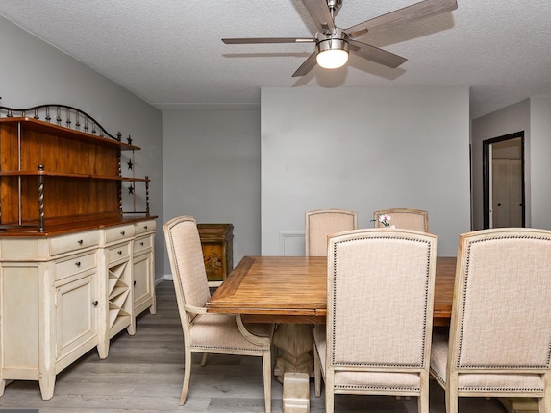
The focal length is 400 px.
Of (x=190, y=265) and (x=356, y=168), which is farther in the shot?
(x=356, y=168)

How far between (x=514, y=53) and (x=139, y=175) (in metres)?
4.02

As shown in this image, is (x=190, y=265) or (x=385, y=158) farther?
(x=385, y=158)

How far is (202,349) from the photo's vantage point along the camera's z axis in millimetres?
2176

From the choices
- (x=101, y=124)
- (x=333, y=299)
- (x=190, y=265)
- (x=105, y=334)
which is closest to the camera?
(x=333, y=299)

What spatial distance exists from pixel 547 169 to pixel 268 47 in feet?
12.8

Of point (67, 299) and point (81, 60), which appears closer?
point (67, 299)

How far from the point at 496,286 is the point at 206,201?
449 cm

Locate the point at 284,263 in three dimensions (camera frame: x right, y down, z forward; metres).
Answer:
(0.06, 0.40, 2.82)

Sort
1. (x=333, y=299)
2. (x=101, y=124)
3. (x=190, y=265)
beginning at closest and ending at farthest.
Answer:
(x=333, y=299) < (x=190, y=265) < (x=101, y=124)

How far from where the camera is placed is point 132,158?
4619 millimetres

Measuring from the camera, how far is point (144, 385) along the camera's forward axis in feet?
8.10

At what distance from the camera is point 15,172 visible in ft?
7.69

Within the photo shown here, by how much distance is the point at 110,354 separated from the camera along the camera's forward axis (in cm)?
296

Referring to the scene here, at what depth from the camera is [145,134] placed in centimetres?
499

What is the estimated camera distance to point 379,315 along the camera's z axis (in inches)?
64.0

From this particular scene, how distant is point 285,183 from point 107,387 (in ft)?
8.90

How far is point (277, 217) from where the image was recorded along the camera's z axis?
4.50 meters

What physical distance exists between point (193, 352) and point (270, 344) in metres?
1.04

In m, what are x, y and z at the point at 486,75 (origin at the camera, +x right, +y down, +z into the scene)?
(2.07, -1.29, 3.94)

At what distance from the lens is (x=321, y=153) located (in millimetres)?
4475

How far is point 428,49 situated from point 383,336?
2.52 m

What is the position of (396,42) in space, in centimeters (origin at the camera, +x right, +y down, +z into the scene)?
(93, -126, 308)
